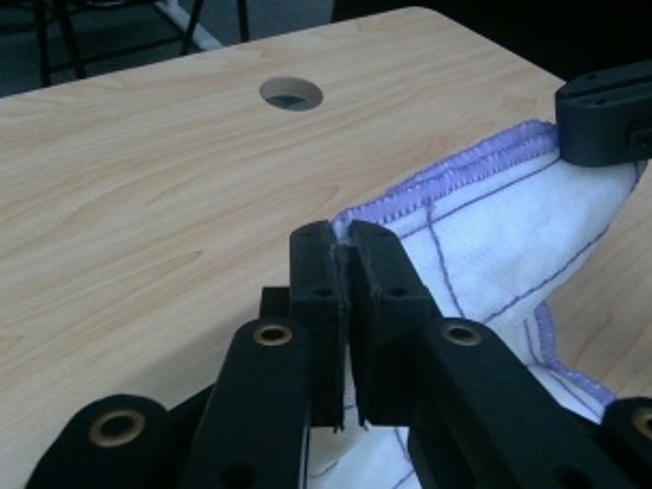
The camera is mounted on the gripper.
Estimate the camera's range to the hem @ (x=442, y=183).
124 millimeters.

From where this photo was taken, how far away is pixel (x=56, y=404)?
180 millimeters.

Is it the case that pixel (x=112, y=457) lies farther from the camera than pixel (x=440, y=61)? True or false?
False.

